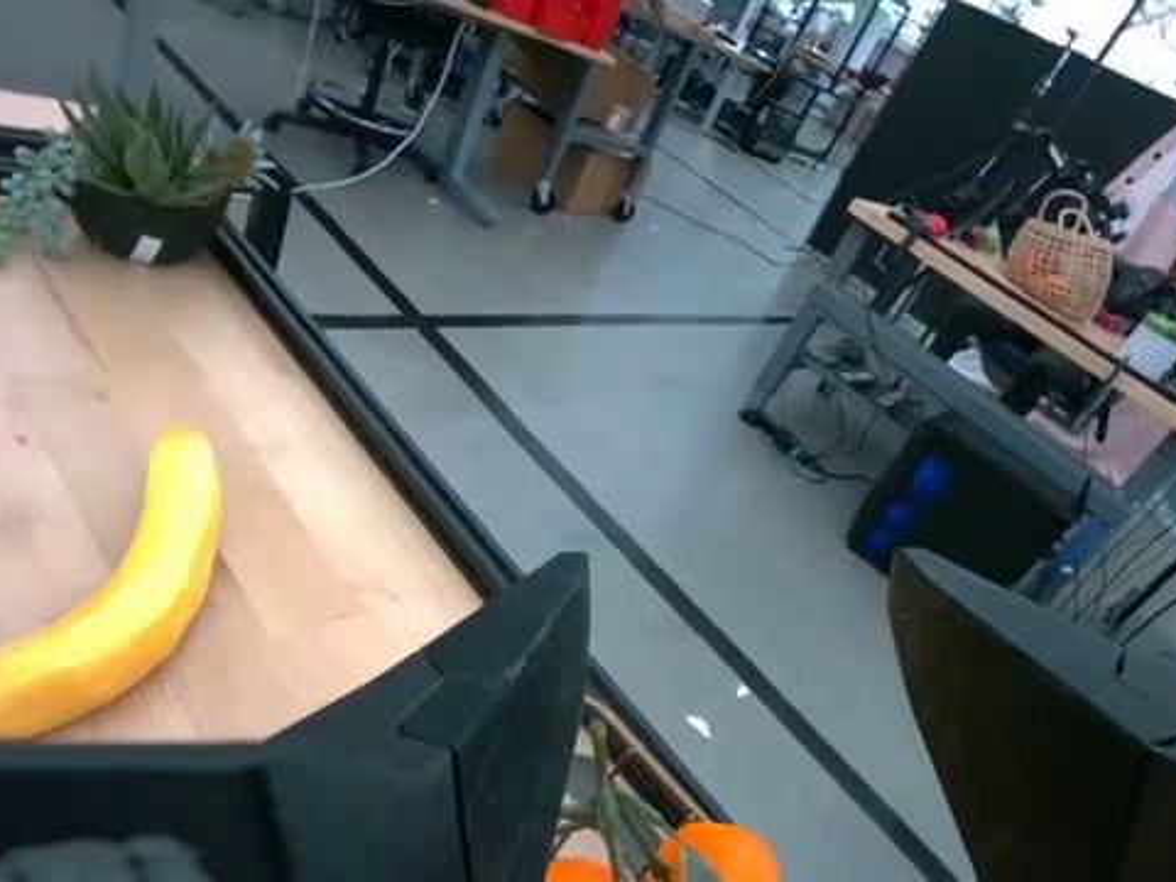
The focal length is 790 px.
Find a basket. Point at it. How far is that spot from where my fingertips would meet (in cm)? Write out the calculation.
Where the fingertips would meet: at (739, 579), depth ~ 10.9 cm
Basket: at (1059, 256), depth ~ 231.1 cm
Forward = object depth - fingertip depth = 231.1 - 10.9 = 220.2 cm
Right of the fingertips ~ 115.7 cm
Down from the fingertips ~ -57.4 cm
Total distance = sqrt(forward**2 + right**2 + down**2) = sqrt(220.2**2 + 115.7**2 + (-57.4)**2) = 255.3 cm
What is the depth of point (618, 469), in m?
2.211
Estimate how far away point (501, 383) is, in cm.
227.3
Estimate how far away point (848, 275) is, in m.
2.699
